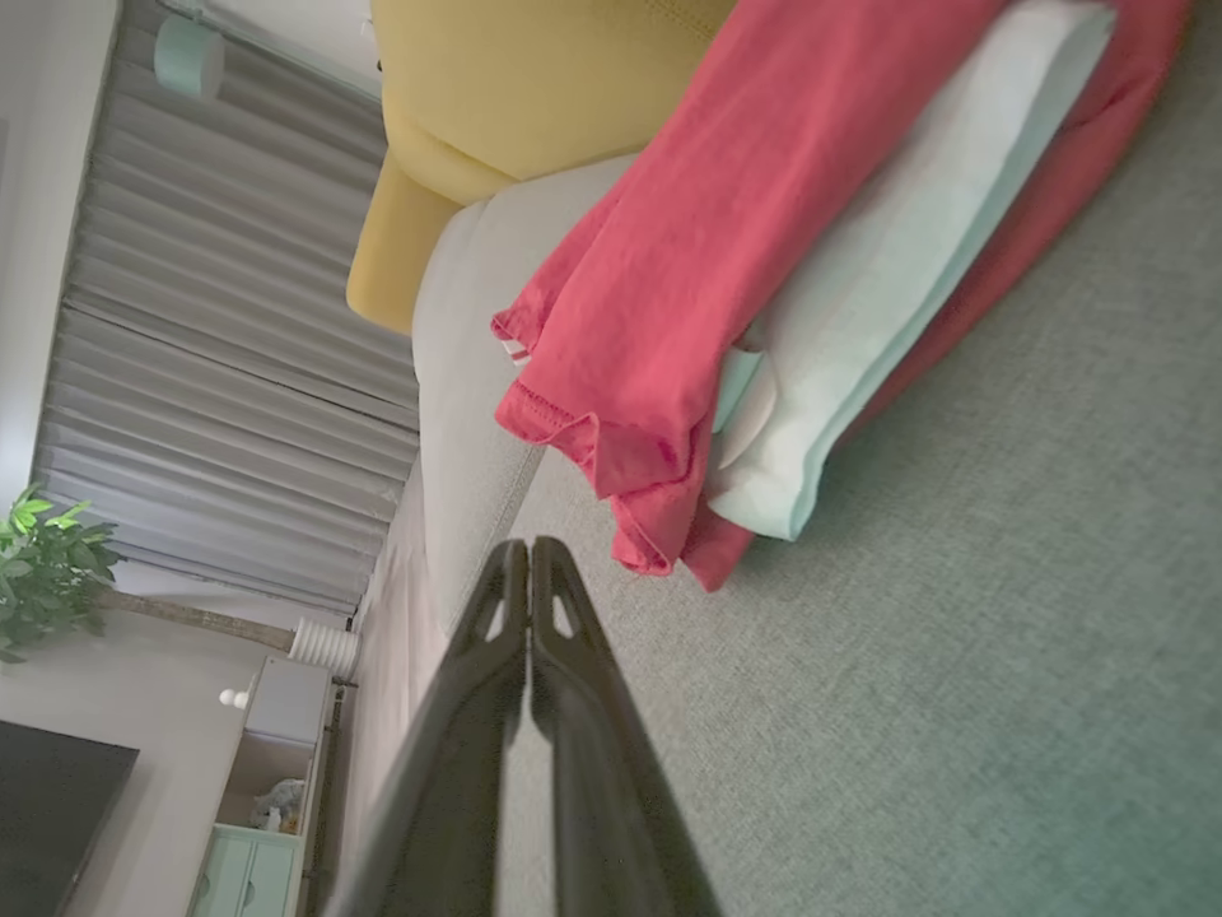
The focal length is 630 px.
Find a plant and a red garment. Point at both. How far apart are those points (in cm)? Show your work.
Plant: at (32, 568), depth ≈ 282.8 cm
Red garment: at (824, 71), depth ≈ 14.7 cm
Difference in the image plane ≈ 235.4 cm
Depth difference = 282.8 − 14.7 = 268.1 cm
Straight-line distance = √(difference in the image plane² + depth difference²) = √(235.4² + 268.1²) = 356.8 cm
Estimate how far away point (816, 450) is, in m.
0.147
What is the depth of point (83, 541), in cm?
296.2
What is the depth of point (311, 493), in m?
3.838
